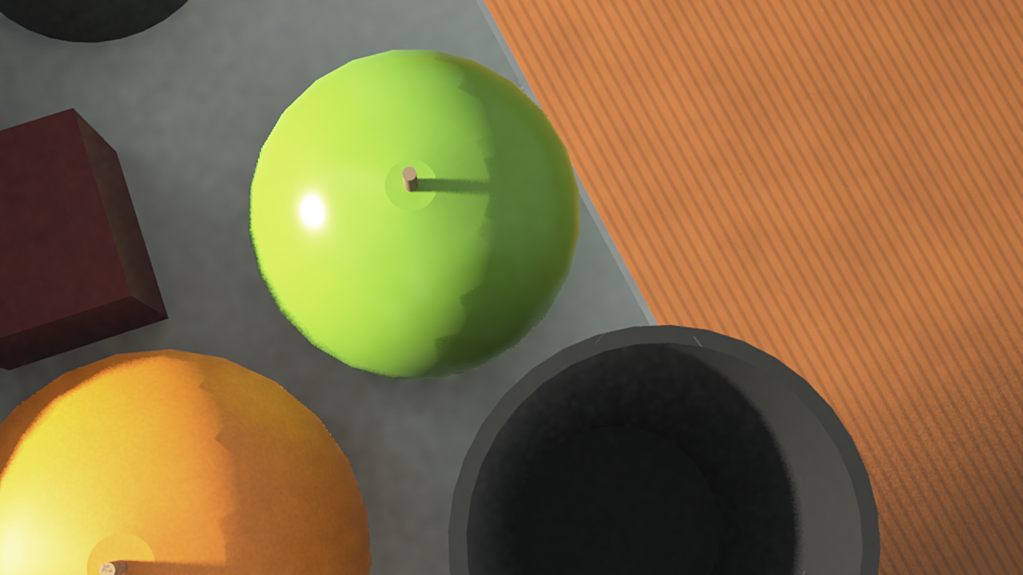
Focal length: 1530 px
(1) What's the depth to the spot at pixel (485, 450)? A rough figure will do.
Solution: about 10 in
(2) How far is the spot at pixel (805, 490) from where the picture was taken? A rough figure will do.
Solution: about 11 in
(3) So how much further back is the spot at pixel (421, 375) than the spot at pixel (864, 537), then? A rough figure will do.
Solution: about 2 in
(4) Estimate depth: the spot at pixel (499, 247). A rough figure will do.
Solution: about 11 in
